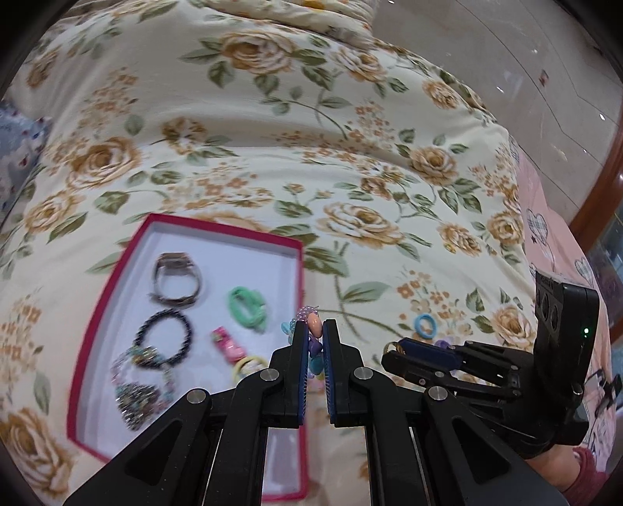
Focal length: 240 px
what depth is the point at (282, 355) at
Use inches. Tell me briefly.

Looks like 3.7 inches.

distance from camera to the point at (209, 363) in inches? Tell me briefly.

7.9 inches, roughly.

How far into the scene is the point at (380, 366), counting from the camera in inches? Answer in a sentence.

I'd say 9.6 inches.

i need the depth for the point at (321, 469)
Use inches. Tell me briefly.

Depth: 6.1 inches.

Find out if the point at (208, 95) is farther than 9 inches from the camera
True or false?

true

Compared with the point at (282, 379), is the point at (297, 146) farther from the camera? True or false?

true

